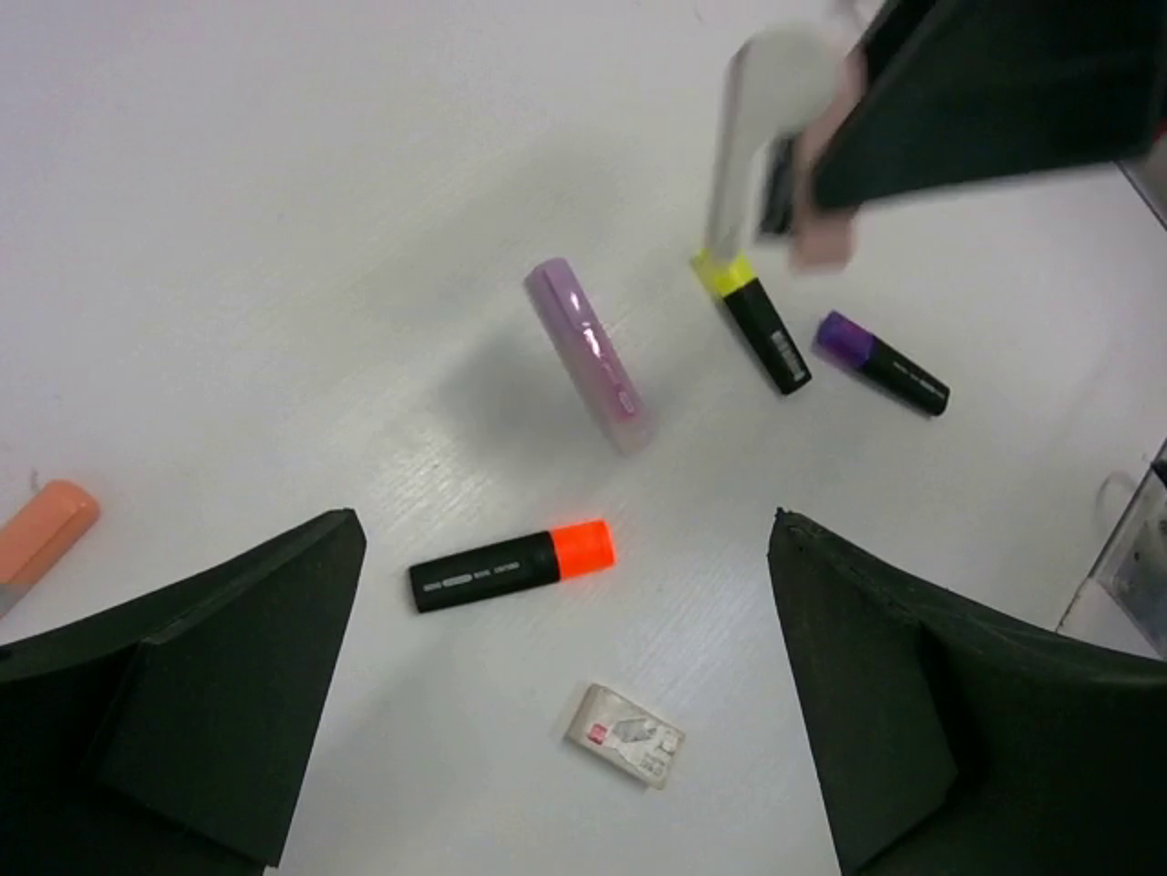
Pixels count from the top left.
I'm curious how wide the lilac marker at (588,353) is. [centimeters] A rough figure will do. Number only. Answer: 3
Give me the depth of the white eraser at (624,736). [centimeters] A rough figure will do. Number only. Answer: 36
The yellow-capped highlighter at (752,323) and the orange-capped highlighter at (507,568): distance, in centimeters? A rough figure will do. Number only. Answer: 21
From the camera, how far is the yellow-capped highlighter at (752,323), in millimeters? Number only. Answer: 437
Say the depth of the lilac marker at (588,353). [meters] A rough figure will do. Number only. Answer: 0.40
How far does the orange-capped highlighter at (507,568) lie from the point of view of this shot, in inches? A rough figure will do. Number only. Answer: 14
